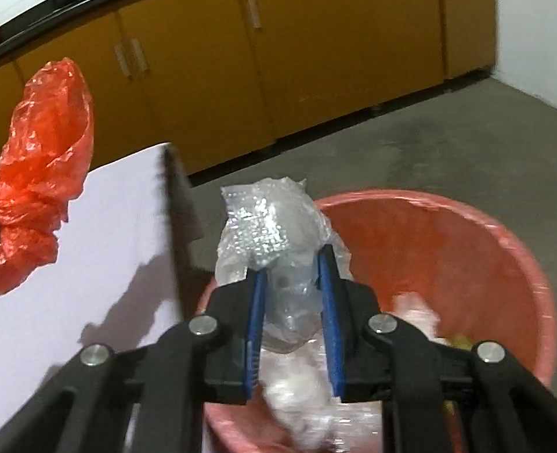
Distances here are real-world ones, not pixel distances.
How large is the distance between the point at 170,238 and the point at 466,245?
0.28m

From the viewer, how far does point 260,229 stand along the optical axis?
110 mm

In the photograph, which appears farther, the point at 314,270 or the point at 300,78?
the point at 300,78

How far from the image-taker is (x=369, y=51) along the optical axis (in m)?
1.14

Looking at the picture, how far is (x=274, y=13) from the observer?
968 mm

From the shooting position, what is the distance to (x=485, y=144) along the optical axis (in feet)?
3.52

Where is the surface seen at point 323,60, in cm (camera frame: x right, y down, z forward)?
(15.3, -56.2, 111.6)

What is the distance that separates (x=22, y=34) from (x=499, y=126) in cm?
167.6

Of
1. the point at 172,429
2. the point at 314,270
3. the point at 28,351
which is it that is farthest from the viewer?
the point at 28,351

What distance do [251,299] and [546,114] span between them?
1548 millimetres

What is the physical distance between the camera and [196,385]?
6.7 centimetres

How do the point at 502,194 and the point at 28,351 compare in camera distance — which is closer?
the point at 28,351

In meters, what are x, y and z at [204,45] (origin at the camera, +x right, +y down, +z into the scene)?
(-0.234, -0.548, 0.974)

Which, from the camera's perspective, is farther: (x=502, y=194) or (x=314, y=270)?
(x=502, y=194)

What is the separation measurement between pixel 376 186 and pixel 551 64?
950 millimetres

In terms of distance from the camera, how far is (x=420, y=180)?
1041mm

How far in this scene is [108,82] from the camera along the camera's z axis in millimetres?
950

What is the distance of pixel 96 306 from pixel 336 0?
1124mm

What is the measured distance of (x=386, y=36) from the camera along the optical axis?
3.656 feet

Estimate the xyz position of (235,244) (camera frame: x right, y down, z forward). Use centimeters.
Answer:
(-1.4, 0.6, 11.4)

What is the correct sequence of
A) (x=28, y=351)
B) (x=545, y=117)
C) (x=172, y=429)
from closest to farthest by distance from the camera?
1. (x=172, y=429)
2. (x=28, y=351)
3. (x=545, y=117)

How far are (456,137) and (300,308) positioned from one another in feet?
4.09

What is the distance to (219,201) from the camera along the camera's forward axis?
1188 millimetres
